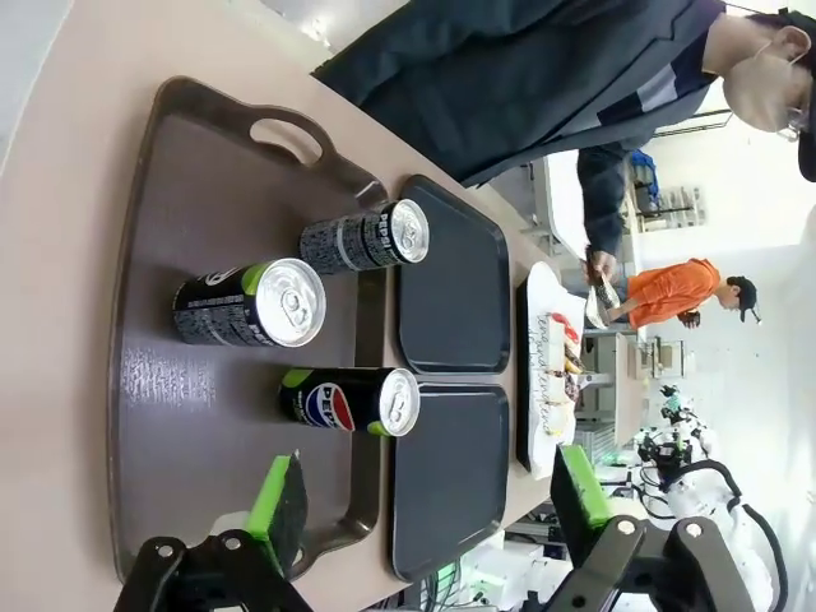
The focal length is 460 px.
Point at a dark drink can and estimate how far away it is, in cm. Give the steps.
Location: (389, 236)
Edges: (358, 215), (371, 268)
Size in pixels = √((371 - 358)² + (268 - 215)²) = 55 px
Actual size ≈ 4.5 cm
Distance from the camera = focal length × actual size / size in pixels = 460 × 4.5 / 55 = 37.6 cm
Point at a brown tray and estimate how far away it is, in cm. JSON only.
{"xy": [222, 200], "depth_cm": 35.6}
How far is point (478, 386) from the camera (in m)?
0.714
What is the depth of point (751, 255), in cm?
253.1
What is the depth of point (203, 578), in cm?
8.3
